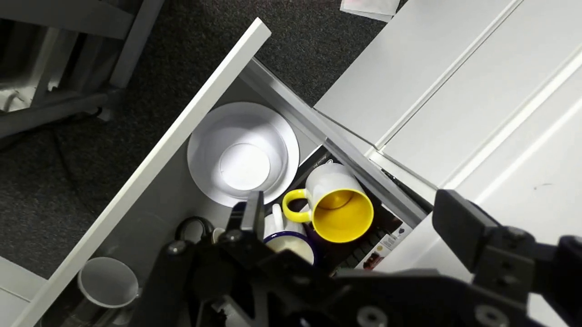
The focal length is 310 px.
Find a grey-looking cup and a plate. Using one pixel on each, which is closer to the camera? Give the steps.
Grey-looking cup: pixel (107, 281), depth ≈ 47.1 cm
Plate: pixel (246, 164), depth ≈ 42.8 cm
Compare the depths: 42.8 < 47.1
Answer: plate
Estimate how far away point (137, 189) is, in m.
0.34
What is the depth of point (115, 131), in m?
1.12
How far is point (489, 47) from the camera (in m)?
0.49
